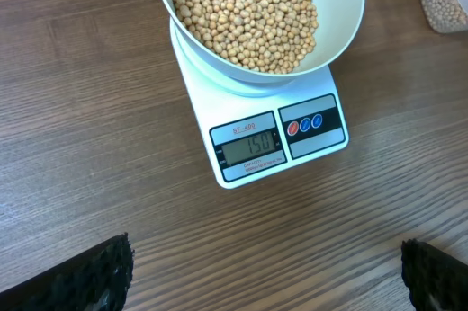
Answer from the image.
Prompt: Quick one: fingertip distance to the scale near (272, 124)? (Unit: centimeters) No need to be exact. Format: JSON
Response: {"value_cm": 21}

Prompt: Quick one: fingertip distance to the display near (254, 146)? (Unit: centimeters) No need to be exact. Format: JSON
Response: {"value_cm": 20}

Prompt: Quick one: fingertip distance to the bowl near (340, 3)? (Unit: centimeters) No need to be exact. Format: JSON
Response: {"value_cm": 25}

